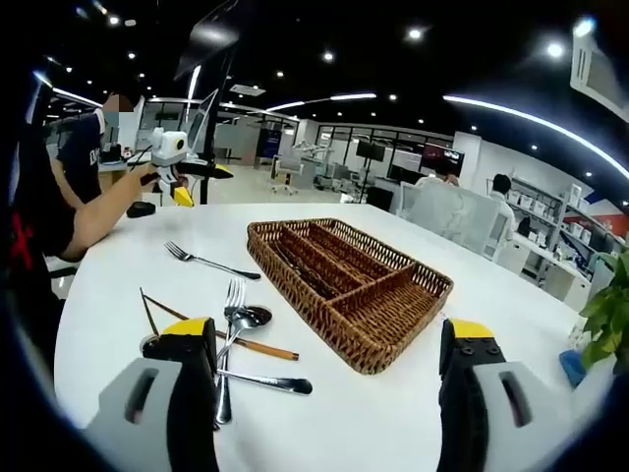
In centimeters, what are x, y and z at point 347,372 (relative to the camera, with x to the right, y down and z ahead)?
(2.4, 16.2, 19.3)

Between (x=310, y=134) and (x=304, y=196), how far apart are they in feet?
7.888

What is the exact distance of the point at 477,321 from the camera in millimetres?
302

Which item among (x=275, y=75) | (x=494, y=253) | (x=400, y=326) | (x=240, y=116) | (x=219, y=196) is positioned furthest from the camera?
(x=240, y=116)

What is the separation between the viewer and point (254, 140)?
5.296 meters

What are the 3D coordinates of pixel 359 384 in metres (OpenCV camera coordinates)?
(0.036, 0.170, 0.177)

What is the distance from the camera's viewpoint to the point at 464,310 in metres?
0.335

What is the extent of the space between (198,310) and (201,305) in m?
0.011

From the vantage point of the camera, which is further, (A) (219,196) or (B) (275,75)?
(B) (275,75)

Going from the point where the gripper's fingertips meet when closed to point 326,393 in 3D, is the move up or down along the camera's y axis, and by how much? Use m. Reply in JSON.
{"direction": "down", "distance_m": 0.113}

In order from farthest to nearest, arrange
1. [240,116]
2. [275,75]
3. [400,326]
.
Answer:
[240,116]
[275,75]
[400,326]

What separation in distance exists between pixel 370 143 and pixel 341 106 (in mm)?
2159

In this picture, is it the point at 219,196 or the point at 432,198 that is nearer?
the point at 432,198

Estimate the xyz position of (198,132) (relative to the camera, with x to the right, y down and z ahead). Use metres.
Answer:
(-0.434, -0.324, 0.550)

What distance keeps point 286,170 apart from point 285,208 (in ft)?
13.118

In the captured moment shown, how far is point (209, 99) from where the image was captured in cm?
56.3

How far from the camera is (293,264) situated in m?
0.383

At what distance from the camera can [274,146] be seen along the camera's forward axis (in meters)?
5.448

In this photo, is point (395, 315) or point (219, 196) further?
point (219, 196)

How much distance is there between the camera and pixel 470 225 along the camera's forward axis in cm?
79.4

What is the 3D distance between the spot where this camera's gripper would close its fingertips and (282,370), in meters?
0.123

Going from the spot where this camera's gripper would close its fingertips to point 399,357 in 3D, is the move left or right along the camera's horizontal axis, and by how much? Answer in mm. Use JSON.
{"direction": "right", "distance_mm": 83}

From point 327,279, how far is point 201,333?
10.68 inches

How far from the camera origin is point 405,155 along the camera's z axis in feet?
17.054

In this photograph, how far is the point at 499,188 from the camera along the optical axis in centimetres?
149.3

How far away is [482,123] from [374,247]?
4.952 meters

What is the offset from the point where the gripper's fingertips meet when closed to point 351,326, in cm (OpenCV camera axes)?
(1.4, 4.6, 6.9)
